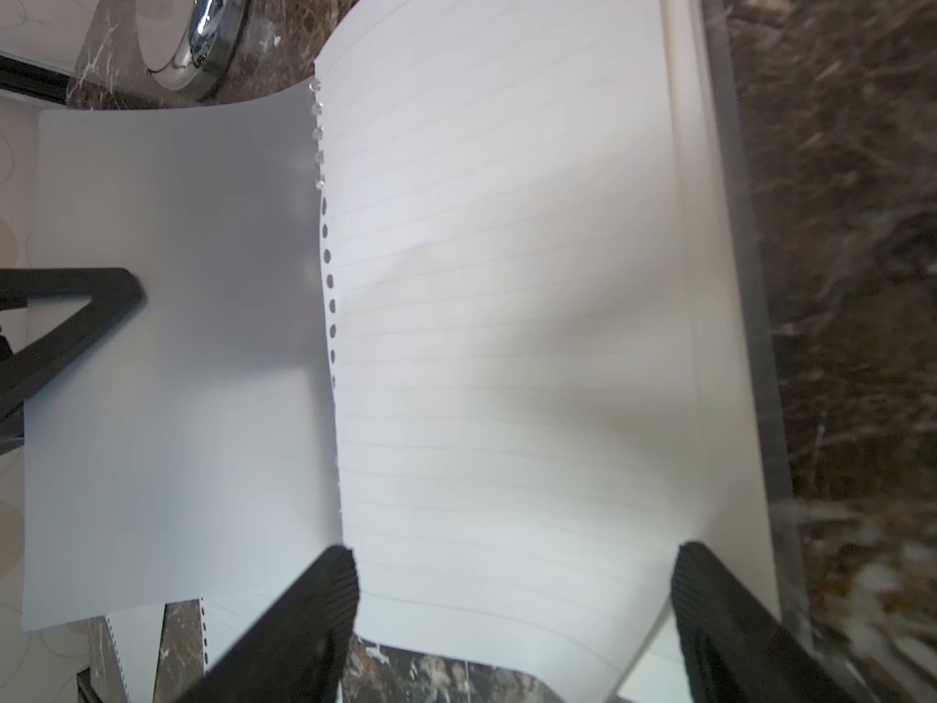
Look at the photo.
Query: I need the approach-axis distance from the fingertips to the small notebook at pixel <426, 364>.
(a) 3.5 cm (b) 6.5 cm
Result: b
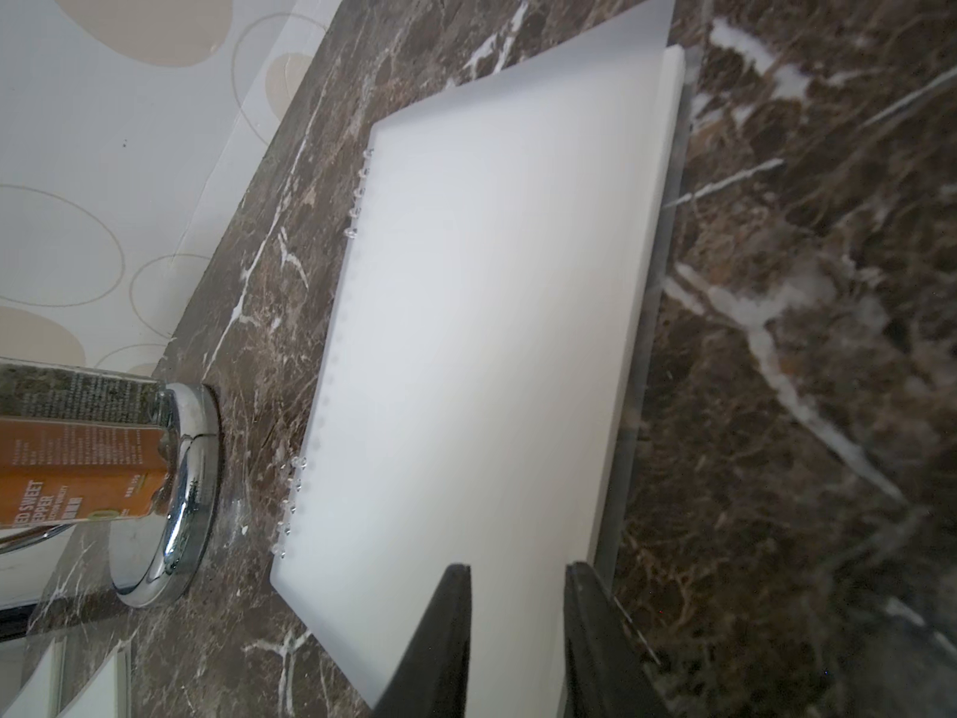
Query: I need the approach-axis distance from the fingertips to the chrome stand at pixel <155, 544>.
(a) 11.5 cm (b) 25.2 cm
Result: a
